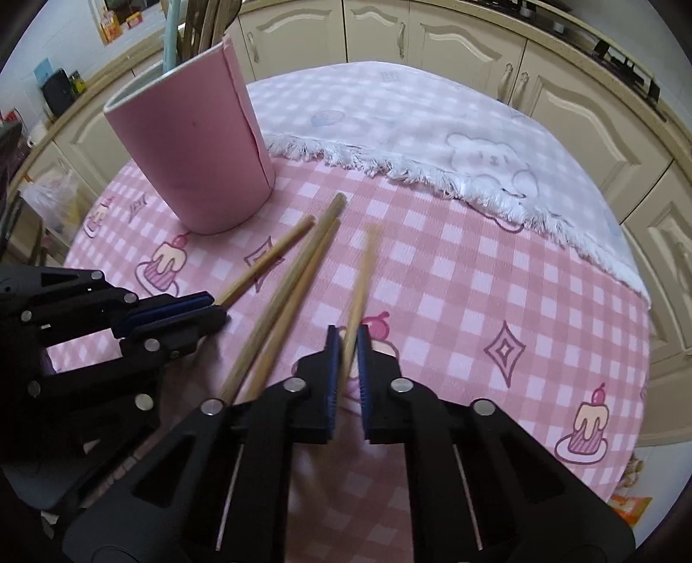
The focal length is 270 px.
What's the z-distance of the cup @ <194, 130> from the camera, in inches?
4.0 in.
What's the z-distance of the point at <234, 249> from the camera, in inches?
6.2 in.
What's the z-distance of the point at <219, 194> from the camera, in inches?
5.5 in.
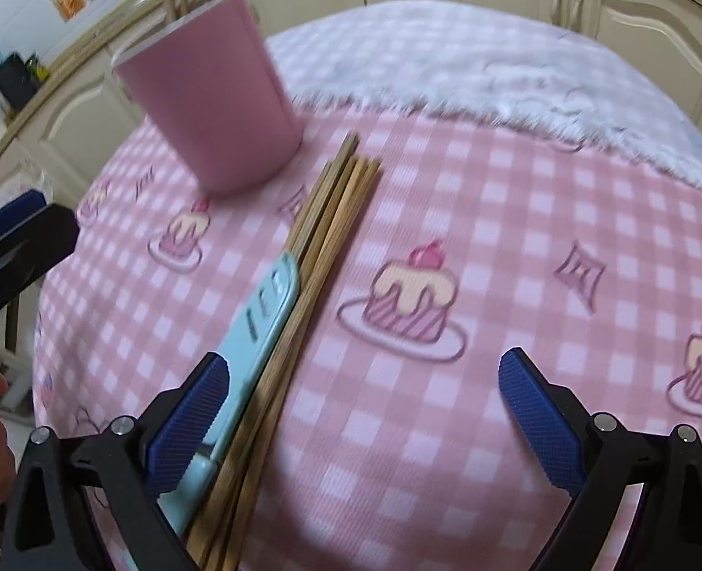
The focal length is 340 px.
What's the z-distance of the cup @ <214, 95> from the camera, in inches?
5.4 in.
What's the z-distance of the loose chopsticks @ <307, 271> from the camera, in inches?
6.1 in.
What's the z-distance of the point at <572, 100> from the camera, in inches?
6.3 in.
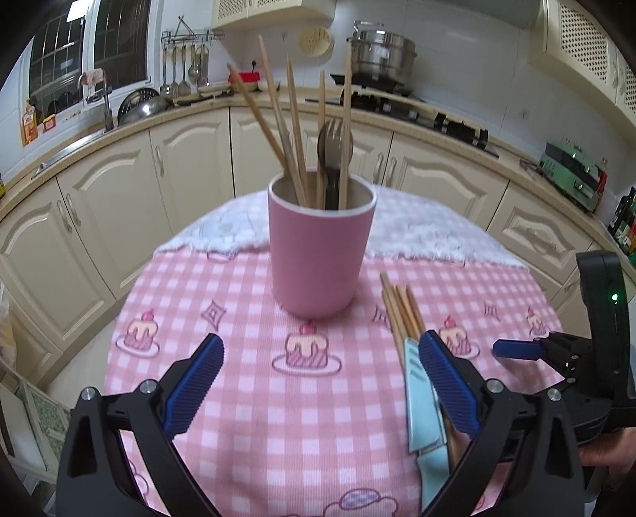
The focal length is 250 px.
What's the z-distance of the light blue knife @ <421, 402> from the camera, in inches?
6.1 in.
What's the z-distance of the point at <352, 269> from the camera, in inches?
7.6 in.
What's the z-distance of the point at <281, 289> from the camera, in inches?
8.2 in.
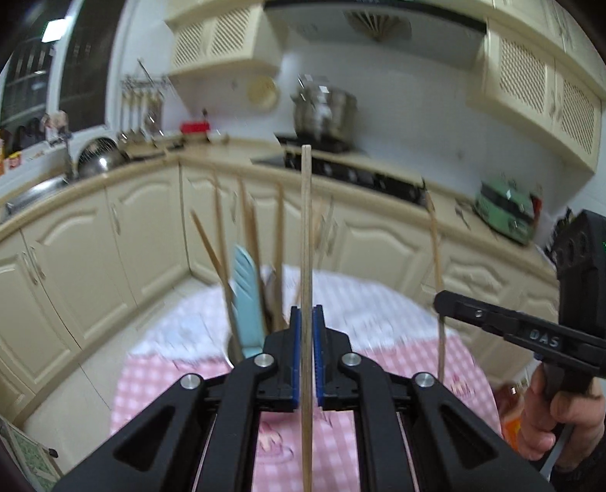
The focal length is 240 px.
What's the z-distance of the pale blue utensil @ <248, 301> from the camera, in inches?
8.2 in.
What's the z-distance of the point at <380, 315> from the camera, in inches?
15.7 in.
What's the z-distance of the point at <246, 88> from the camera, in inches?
51.6 in.
